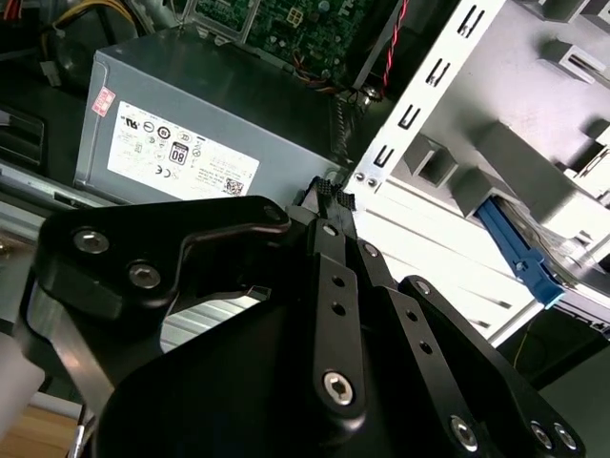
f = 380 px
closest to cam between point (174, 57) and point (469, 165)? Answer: Point (174, 57)
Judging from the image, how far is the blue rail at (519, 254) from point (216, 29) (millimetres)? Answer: Roughly 283 millimetres
